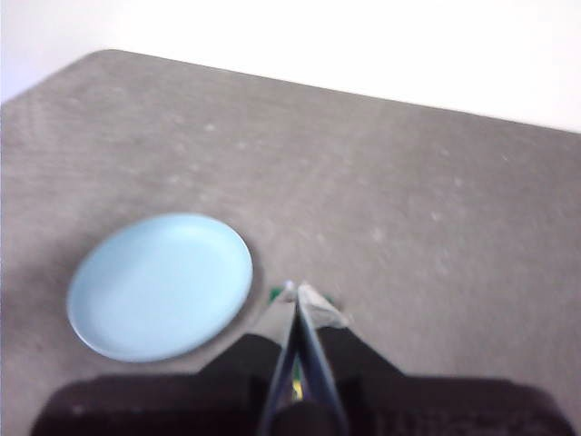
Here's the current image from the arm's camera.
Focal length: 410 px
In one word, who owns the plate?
Unknown; the photo can't tell me that.
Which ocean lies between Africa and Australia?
The Indian Ocean
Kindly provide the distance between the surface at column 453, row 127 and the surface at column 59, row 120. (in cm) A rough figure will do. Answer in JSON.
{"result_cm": 70}
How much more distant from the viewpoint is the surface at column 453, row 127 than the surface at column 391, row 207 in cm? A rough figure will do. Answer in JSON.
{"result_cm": 13}
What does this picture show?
A robot gripper points down at a small, mostly hidden object on a flat surface, with a round plate nearby.
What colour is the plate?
Light blue
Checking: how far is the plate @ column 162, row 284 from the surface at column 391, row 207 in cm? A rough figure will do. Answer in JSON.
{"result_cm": 32}
